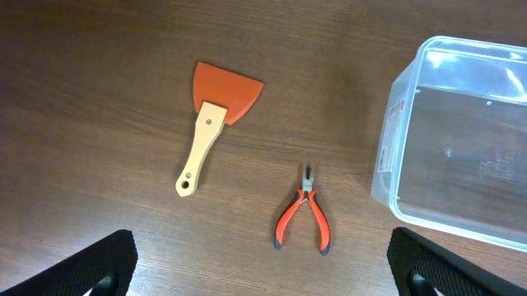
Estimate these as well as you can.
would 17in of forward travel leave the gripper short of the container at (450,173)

nope

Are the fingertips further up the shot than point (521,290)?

yep

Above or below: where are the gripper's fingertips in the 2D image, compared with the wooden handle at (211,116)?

below

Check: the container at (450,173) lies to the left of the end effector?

nope

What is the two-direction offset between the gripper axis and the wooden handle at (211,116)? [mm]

71mm to the left and 47mm down

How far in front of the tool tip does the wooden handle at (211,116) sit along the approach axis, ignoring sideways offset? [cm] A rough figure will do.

about 27cm

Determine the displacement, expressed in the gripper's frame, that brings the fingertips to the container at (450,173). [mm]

241mm to the right, 107mm down and 222mm forward

